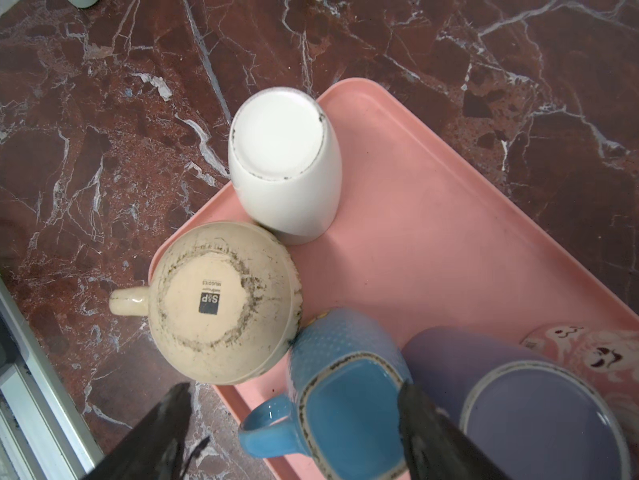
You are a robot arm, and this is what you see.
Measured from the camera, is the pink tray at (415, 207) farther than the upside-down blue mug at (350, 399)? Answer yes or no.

yes

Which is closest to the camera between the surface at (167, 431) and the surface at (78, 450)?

Looks like the surface at (167, 431).

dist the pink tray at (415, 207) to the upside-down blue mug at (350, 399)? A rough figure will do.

Just about 17 centimetres.

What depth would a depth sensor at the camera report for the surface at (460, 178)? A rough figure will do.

That's 25 centimetres.

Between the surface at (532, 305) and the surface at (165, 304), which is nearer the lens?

That's the surface at (165, 304).

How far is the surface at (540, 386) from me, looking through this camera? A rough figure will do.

It's 14 centimetres away.

